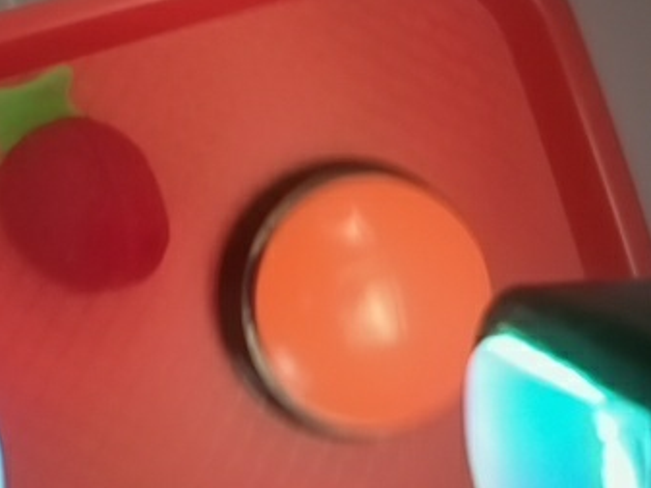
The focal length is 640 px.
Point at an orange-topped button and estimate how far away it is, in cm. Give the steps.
Location: (367, 296)
Edge pixels: (319, 429), (402, 176)
Apparent size = sqrt((402 - 319)^2 + (429 - 176)^2) = 266 px
True size: about 7.6 cm
Distance = focal length * true size / apparent size = 640 * 7.6 / 266 = 18.3 cm
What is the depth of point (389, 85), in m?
0.226
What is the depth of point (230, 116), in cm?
21.8
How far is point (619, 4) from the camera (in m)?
0.209
